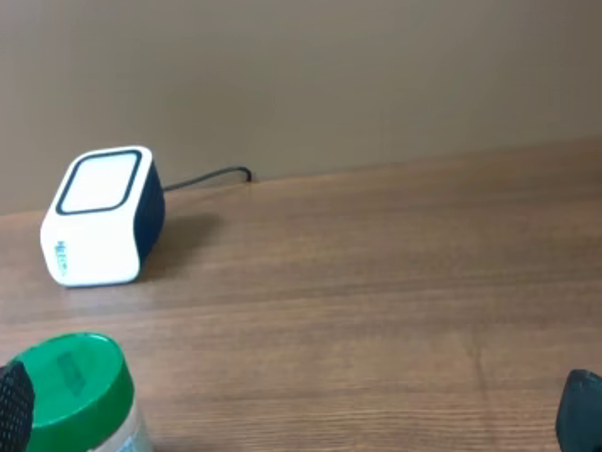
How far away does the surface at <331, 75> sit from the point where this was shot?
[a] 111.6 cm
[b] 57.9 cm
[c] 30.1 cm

b

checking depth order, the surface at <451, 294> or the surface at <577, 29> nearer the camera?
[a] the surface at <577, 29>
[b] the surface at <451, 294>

b

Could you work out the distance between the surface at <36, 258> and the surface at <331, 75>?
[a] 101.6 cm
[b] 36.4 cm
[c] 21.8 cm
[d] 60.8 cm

b

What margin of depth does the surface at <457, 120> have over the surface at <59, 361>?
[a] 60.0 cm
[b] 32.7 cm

b

